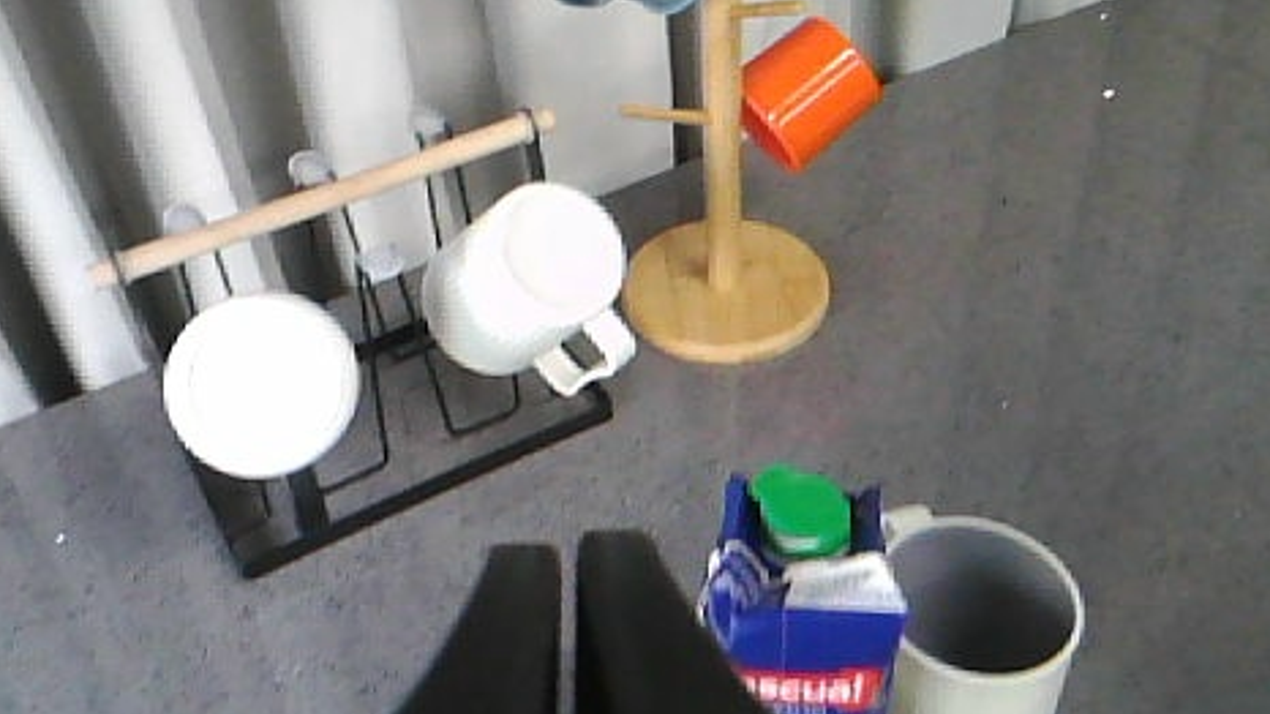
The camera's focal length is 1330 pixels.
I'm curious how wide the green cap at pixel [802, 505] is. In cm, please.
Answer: 3.0
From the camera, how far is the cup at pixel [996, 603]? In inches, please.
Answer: 23.1
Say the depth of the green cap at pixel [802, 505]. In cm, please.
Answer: 46.6
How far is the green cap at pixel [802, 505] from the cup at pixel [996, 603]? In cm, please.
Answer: 16.9
